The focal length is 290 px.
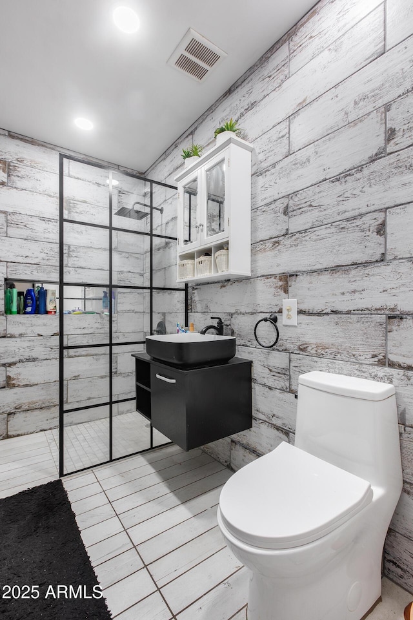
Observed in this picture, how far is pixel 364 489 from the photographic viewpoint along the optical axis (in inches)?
39.3

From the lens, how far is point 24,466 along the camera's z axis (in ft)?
7.10

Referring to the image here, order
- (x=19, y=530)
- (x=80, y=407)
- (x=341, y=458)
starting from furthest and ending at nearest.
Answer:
(x=80, y=407), (x=19, y=530), (x=341, y=458)

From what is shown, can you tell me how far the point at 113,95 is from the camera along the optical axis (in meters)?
2.18

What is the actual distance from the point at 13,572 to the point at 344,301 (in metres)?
1.93

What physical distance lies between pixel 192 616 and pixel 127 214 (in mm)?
2353

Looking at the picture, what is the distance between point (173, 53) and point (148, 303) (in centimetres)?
168

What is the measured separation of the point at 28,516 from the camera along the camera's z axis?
5.34ft

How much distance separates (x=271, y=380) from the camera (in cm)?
176

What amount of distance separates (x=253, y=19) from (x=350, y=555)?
8.39ft

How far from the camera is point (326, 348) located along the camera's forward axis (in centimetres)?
148

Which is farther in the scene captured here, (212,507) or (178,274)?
(178,274)

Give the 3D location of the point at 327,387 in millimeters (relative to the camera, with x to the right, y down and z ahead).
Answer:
(526, 338, 1271)

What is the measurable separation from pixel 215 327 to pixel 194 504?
1092mm

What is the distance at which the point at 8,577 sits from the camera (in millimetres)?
1267

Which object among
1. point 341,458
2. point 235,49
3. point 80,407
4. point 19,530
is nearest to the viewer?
point 341,458

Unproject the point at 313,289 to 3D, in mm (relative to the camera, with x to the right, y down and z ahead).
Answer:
(562, -106, 1528)

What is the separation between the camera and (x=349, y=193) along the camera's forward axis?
137 cm

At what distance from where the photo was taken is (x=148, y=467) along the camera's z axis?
83.4 inches

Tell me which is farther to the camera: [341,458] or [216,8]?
[216,8]

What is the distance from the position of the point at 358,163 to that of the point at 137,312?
5.79ft

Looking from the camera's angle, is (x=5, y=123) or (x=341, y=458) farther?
(x=5, y=123)

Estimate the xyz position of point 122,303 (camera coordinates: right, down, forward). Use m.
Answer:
(-0.65, -0.05, 2.29)
